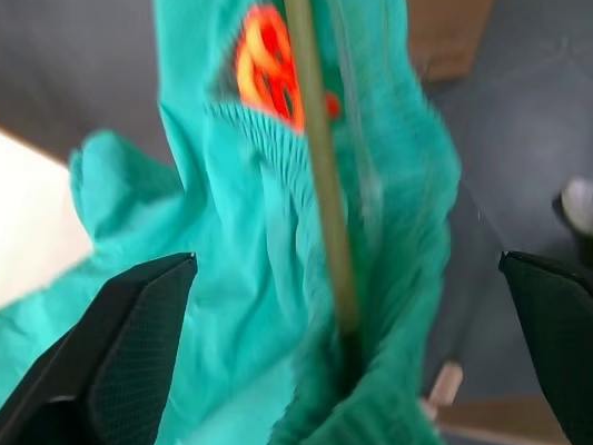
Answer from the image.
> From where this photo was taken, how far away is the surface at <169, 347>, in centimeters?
9.2cm
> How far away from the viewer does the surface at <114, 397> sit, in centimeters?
6.6cm
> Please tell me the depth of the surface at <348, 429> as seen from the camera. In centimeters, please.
6.7cm
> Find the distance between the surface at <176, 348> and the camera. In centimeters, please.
9.7cm
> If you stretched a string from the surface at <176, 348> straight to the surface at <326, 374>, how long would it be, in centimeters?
3.6cm
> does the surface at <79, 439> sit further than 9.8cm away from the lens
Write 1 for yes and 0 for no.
0
